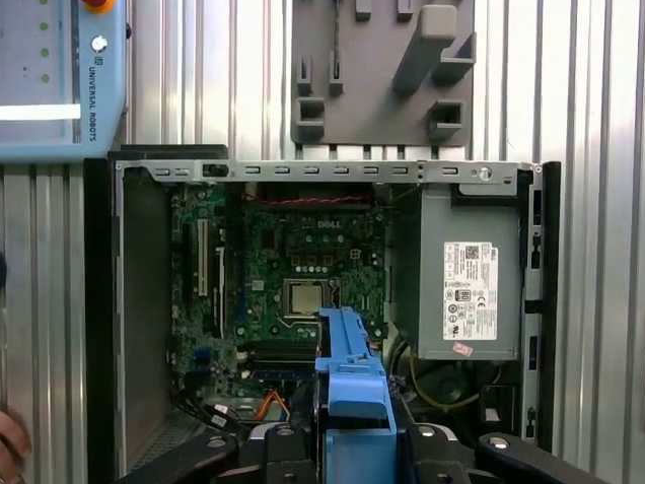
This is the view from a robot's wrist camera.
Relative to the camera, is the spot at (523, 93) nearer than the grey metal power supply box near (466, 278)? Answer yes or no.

No.

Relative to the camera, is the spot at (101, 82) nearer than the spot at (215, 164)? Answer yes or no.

No.

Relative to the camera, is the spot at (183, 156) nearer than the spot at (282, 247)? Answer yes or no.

Yes.

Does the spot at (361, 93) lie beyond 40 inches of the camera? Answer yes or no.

No.

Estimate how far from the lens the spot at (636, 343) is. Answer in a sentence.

The spot at (636, 343) sits 19 inches from the camera.

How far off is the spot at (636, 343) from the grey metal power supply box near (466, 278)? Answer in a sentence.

The distance of the grey metal power supply box near (466, 278) from the spot at (636, 343) is about 12 inches.

